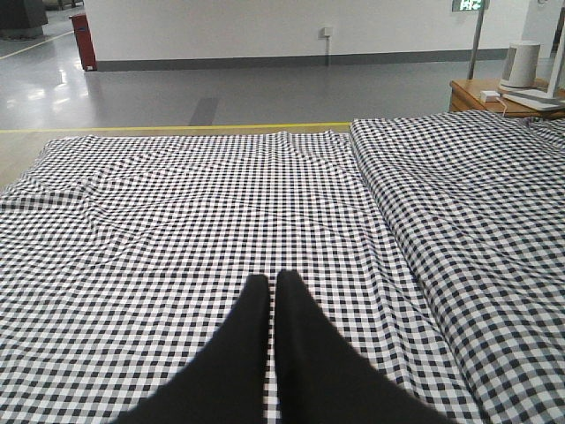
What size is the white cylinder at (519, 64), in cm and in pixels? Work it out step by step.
Actual span ~ 18.5 cm
Edges: (516, 88), (524, 41)
Span in pixels = sqrt((524 - 516)**2 + (88 - 41)**2) = 48 px
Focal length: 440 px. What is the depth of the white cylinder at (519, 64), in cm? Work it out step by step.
Distance from the camera = focal length * actual span / span in pixels = 440 * 18.5 / 48 = 169.6 cm
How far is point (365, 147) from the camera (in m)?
1.228
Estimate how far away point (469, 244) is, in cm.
76.3
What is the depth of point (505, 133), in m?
1.169
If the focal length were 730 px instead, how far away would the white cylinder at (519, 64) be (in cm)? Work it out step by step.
Distance from the camera = focal length * actual span / span in pixels = 730 * 18.5 / 48 = 281.4 cm
